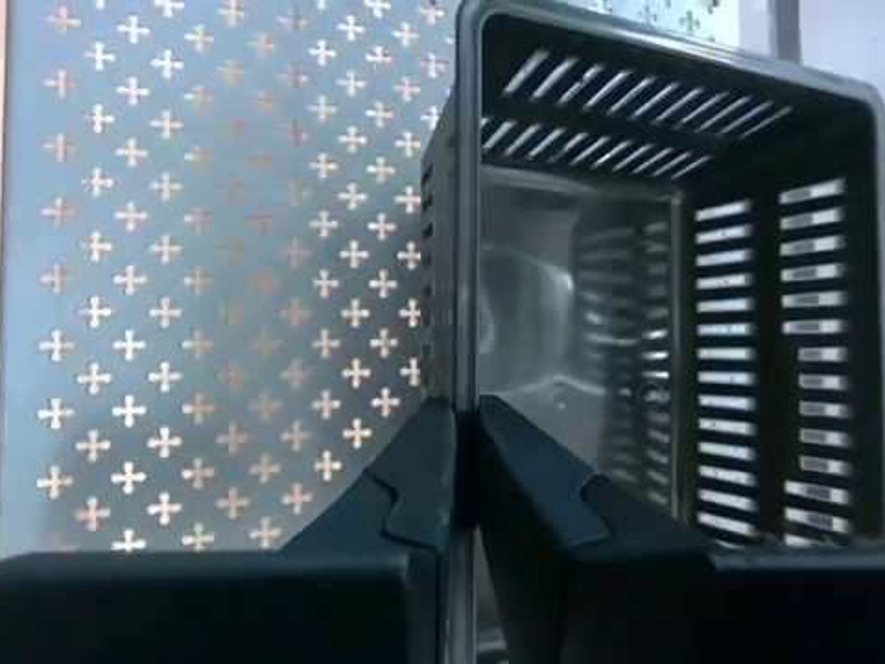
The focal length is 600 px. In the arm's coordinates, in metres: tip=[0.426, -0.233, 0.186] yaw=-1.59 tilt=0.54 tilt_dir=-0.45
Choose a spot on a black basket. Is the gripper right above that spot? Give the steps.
Black basket: at (734, 277)
Spot straight below the gripper: (402, 422)
Gap right in the picture ≈ 0.099 m
Gap up in the picture ≈ 0.044 m
Picture right, in the arm's axes = (cos(yaw), sin(yaw)) = (cos(-1.59), sin(-1.59)) = (-0.019, -1.000)
Picture up, in the arm's axes = (-sin(yaw), cos(yaw)) = (1.000, -0.019)
Move = gap right × picture right + gap up × picture up = 0.099 × (-0.019, -1.000) + 0.044 × (1.000, -0.019) = (0.042, -0.100) m
New position = tip + move = (0.426, -0.233) + (0.042, -0.100) = (0.468, -0.333) m
Distance to move = √(0.042² + (-0.100)²) = 0.108 m
Lined up (within 0.02 m)? 0.108 ≥ 0.02, so no
